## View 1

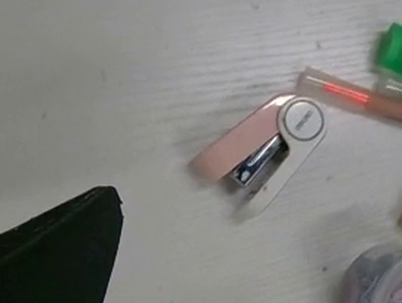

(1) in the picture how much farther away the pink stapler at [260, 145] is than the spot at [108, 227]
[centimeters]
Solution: 13.3 centimeters
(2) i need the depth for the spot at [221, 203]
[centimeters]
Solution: 30.0 centimeters
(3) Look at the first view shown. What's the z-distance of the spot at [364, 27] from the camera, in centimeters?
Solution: 31.6 centimeters
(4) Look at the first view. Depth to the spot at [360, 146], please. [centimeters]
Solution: 31.0 centimeters
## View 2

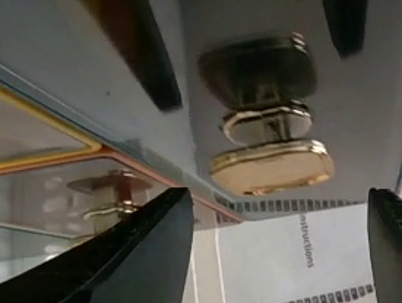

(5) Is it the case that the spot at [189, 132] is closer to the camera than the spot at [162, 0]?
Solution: nope
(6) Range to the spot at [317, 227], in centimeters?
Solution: 55.3 centimeters
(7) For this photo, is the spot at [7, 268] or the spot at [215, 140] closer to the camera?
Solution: the spot at [215, 140]
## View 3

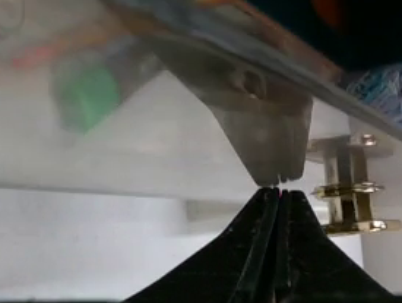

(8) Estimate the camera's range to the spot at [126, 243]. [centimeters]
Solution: 38.8 centimeters
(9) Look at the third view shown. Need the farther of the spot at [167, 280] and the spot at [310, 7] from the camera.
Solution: the spot at [310, 7]
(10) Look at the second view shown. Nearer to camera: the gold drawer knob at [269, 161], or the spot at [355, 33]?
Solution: the spot at [355, 33]
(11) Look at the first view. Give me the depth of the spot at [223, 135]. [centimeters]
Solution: 30.2 centimeters
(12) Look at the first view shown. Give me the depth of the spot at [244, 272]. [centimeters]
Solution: 29.8 centimeters
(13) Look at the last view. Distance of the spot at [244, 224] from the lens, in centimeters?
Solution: 11.4 centimeters
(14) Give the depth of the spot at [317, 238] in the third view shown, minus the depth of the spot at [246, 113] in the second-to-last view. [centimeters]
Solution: -2.5 centimeters
